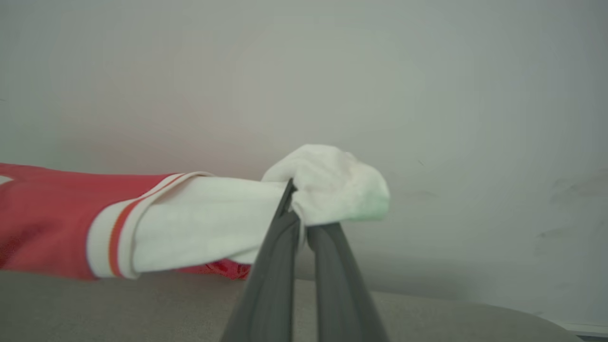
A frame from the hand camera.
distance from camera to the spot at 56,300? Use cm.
25.4cm
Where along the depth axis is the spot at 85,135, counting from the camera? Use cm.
31.9cm
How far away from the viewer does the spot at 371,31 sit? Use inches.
8.7in
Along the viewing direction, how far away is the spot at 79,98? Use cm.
28.8cm
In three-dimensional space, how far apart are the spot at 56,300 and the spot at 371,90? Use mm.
441mm
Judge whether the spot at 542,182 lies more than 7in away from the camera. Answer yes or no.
yes
